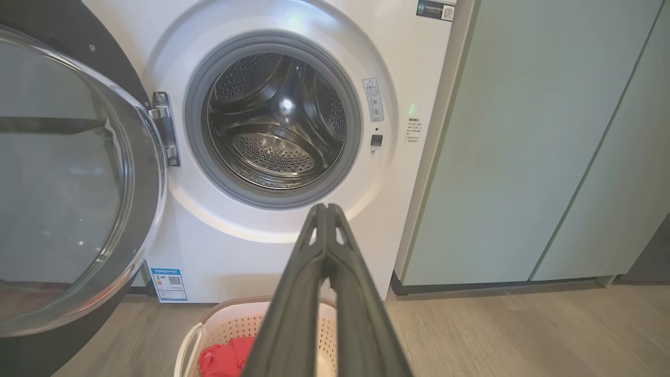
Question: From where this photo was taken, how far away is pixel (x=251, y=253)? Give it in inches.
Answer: 23.7 in

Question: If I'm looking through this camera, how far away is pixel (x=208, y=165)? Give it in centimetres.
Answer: 51.6 cm

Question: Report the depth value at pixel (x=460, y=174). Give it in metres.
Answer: 0.569 m

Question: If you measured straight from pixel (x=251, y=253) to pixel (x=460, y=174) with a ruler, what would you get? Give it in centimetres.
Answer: 50.7 cm

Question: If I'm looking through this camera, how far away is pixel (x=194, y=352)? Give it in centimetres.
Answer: 45.0 cm

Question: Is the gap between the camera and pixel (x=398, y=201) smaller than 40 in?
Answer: yes

